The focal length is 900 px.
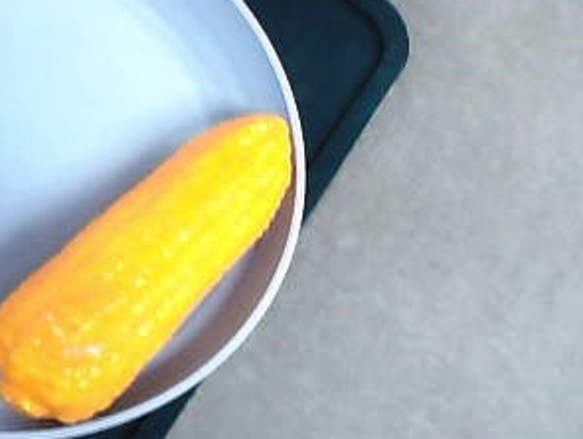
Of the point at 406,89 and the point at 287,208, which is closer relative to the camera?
the point at 287,208

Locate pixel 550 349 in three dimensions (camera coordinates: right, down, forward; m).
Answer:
(0.114, 0.057, 0.386)

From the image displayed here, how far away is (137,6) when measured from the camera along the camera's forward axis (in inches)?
14.15

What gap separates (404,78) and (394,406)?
14.6 cm

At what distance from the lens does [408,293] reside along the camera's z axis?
37.3cm

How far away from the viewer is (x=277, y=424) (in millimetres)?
341

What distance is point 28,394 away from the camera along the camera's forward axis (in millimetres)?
287

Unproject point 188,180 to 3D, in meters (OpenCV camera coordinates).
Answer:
(-0.035, -0.013, 0.314)

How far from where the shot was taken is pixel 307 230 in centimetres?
36.8

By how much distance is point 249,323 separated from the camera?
319 mm

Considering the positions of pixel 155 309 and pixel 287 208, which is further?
pixel 287 208

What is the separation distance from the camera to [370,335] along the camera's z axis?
1.191ft

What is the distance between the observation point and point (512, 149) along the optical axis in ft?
1.34

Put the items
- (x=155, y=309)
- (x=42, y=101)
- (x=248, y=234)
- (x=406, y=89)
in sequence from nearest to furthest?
1. (x=155, y=309)
2. (x=248, y=234)
3. (x=42, y=101)
4. (x=406, y=89)

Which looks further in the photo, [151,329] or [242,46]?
[242,46]

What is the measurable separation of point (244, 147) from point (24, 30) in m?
0.10

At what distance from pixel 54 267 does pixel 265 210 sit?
0.249 ft

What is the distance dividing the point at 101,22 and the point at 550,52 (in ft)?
0.69

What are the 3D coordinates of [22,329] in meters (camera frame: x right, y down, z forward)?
(-0.083, 0.034, 0.283)

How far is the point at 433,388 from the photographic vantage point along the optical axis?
1.194ft

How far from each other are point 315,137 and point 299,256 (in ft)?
0.17

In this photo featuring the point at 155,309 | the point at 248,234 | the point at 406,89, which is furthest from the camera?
the point at 406,89

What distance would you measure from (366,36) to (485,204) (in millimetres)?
90
